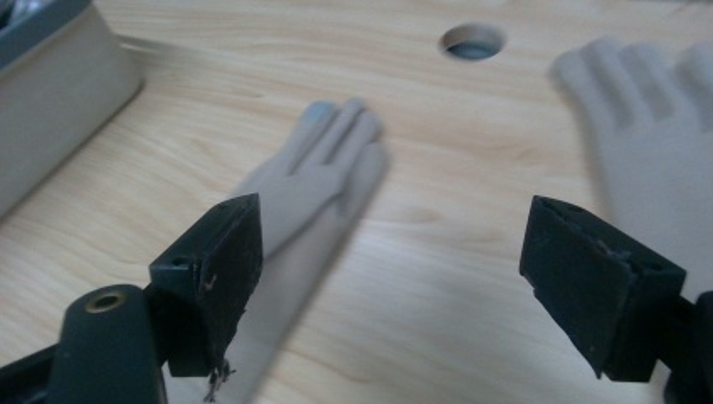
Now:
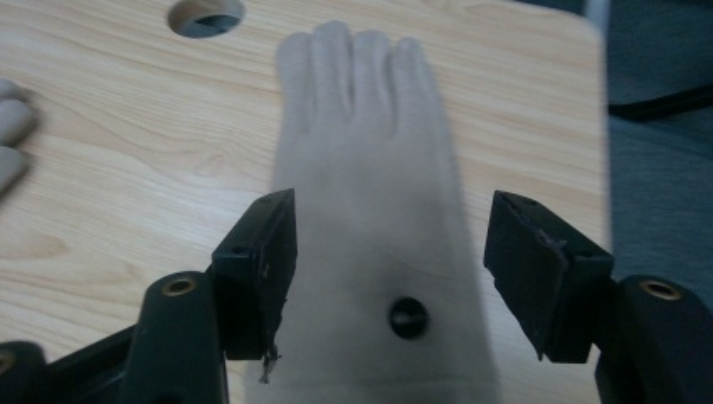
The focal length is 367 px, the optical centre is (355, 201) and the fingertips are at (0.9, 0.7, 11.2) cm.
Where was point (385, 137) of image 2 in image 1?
[699, 129]
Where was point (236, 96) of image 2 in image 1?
[528, 103]
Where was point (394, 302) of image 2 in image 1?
out of view
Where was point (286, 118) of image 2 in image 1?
[593, 117]
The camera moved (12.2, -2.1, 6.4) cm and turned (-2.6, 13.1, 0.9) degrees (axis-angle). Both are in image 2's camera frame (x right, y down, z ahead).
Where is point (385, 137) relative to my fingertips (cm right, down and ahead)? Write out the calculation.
Same point in image 1: (699, 129)
Lens distortion: small
Corrected for the turn = (699, 129) rotated by (2.6, -13.1, -0.9) degrees = (568, 120)
Disparity in x = 568 - 385 = 183 px
Pixels from centre = 568 - 355 = 213 px
Depth = (focal length * move right - pixels from centre * move ahead) / disparity = (367 * 12.2 - 213 * 6.4) / 183 = (4477.4 - 1363.2) / 183 = 3114.2 / 183 = 17.0 cm
Right of the camera = (x - centre x) * depth / focal length = (385 - 355) * 17.0 / 367 = 1.4 cm
Down from the camera = (y - centre y) * depth / focal length = (137 - 201) * 17.0 / 367 = -3.0 cm
Offset = (right, down, depth) - fingertips = (1.4, -3.0, 17.0) - (0.9, 0.7, 11.2) = (0.5, -3.7, 5.8) cm
Between the fingers? no
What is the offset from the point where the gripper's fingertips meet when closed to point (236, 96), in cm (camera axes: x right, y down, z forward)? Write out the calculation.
Same point in image 1: (528, 103)
Lens distortion: small
Corrected for the turn = (528, 103) rotated by (2.6, -13.1, -0.9) degrees = (434, 91)
Disparity in x = 434 - 236 = 198 px
Pixels from centre = 434 - 355 = 79 px
Depth = (focal length * move right - pixels from centre * move ahead) / disparity = (367 * 12.2 - 79 * 6.4) / 198 = (4477.4 - 505.6) / 198 = 3971.8 / 198 = 20.1 cm
Right of the camera = (x - centre x) * depth / focal length = (236 - 355) * 20.1 / 367 = -6.5 cm
Down from the camera = (y - centre y) * depth / focal length = (96 - 201) * 20.1 / 367 = -5.8 cm
Offset = (right, down, depth) - fingertips = (-6.5, -5.8, 20.1) - (0.9, 0.7, 11.2) = (-7.4, -6.5, 8.9) cm
Between the fingers? no
